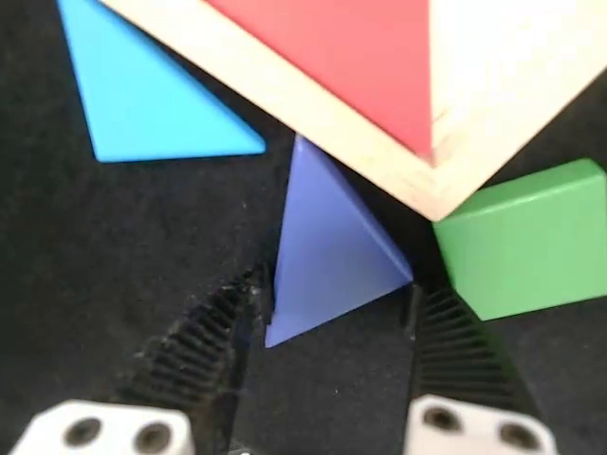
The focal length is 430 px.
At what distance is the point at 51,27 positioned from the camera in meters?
0.088

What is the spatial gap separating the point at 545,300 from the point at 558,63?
5.9cm

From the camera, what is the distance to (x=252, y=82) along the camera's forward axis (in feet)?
0.272

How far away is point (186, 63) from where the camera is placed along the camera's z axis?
89mm

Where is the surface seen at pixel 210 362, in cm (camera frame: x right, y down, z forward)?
(-1.8, 3.0, 9.1)

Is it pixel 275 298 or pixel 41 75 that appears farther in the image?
pixel 275 298

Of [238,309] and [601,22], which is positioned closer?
[601,22]

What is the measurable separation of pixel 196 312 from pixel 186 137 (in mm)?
42

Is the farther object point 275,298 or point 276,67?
point 275,298

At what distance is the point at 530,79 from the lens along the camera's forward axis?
0.083m

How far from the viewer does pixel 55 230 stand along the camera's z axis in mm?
117

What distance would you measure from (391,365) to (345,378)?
0.016 m

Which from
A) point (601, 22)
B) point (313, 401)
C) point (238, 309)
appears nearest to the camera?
point (601, 22)

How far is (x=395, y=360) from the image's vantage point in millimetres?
139

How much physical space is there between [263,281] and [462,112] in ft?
0.211

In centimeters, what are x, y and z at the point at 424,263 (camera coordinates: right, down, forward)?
(3.4, 1.1, 11.7)

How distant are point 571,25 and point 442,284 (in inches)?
2.56

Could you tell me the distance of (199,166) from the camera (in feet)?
0.340

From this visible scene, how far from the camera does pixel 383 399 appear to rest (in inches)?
5.90

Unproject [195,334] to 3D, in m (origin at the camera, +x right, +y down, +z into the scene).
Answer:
(-0.023, 0.026, 0.099)

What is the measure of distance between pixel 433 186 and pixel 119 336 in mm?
108

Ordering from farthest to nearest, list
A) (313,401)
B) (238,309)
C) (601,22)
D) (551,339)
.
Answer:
(313,401) → (551,339) → (238,309) → (601,22)

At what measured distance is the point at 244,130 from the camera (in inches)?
3.64
